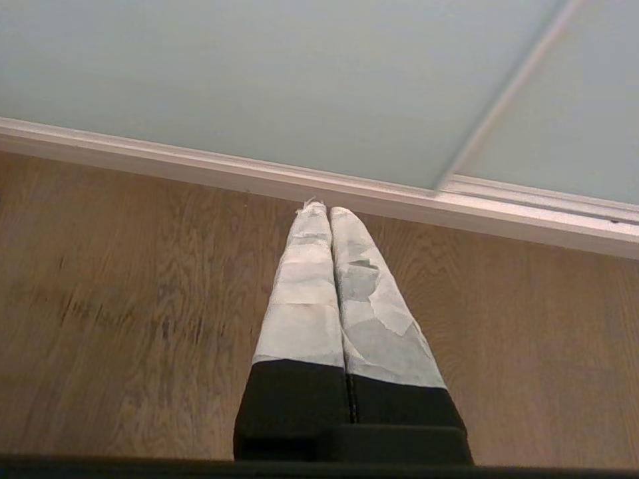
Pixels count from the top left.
<question>What is the Euclidean distance between the bottom rail near 257,169 and the surface at 331,189? [centimetres] Answer in a sentence.</question>
<answer>The actual distance between the bottom rail near 257,169 and the surface at 331,189 is close to 14.2 centimetres.</answer>
<question>Which is closer to where the photo was taken from, the surface at 390,54 or the surface at 446,232? Answer in a sentence.</question>
<answer>Between the surface at 390,54 and the surface at 446,232, the one closer to the camera is the surface at 390,54.</answer>
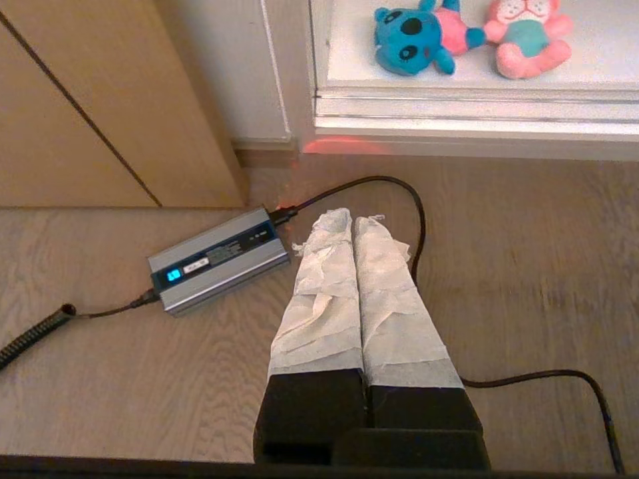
<question>What is the Euclidean distance between the surface at 140,342 and the charger near 219,259? [centimetres] Answer in a sentence.</question>
<answer>The actual distance between the surface at 140,342 and the charger near 219,259 is close to 20.3 centimetres.</answer>
